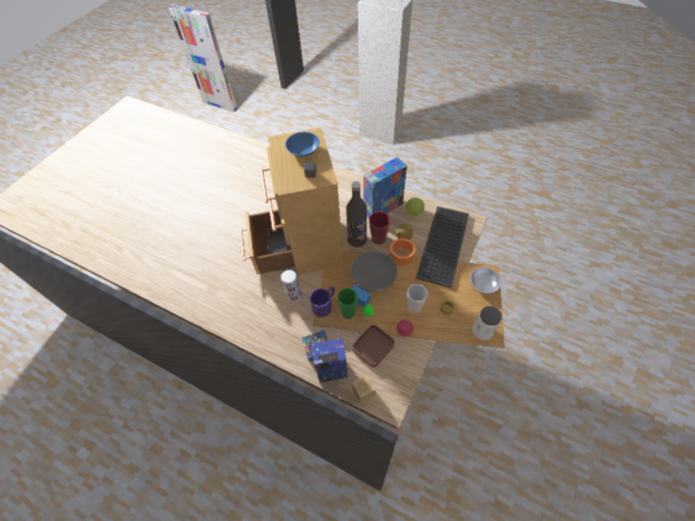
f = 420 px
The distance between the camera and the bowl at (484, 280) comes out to 1.5 m.
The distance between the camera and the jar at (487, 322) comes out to 1.3 m.
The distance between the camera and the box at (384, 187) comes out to 1.6 m.
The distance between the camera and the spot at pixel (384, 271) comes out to 1.5 m.
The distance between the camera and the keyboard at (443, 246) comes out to 1.6 m.
